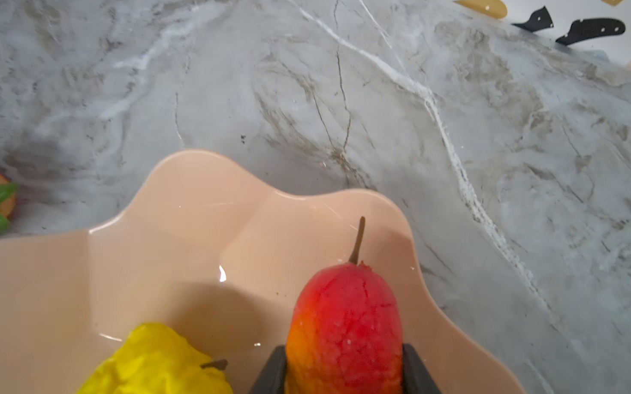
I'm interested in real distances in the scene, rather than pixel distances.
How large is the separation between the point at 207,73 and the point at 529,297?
29.2 centimetres

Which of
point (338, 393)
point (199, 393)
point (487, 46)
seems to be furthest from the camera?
point (487, 46)

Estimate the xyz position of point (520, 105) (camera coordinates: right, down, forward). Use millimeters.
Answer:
(184, -77, 242)

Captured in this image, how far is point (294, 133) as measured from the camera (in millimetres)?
229

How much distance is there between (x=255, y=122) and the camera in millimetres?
233

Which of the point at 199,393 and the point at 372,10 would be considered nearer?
the point at 199,393

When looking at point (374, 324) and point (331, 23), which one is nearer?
point (374, 324)

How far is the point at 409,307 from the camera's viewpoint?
14.0 cm

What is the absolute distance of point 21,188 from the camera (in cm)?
21.1

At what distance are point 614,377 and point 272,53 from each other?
33.4cm

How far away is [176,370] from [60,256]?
0.076 meters

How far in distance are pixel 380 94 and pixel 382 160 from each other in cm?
6.0

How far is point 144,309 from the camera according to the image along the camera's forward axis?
16.1 centimetres

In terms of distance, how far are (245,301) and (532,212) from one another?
0.214 metres

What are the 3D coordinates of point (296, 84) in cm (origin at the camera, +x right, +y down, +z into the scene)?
(-1.5, -8.9, 24.6)

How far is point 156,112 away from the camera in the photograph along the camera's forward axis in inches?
9.22

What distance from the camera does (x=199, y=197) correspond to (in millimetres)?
151

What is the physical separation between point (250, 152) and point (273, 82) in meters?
0.065

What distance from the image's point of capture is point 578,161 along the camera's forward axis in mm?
223

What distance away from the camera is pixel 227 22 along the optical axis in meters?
0.269

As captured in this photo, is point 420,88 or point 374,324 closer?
point 374,324

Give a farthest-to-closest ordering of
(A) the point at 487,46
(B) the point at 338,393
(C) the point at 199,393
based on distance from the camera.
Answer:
1. (A) the point at 487,46
2. (C) the point at 199,393
3. (B) the point at 338,393

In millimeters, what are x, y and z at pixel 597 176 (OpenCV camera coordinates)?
(234, -16, 218)
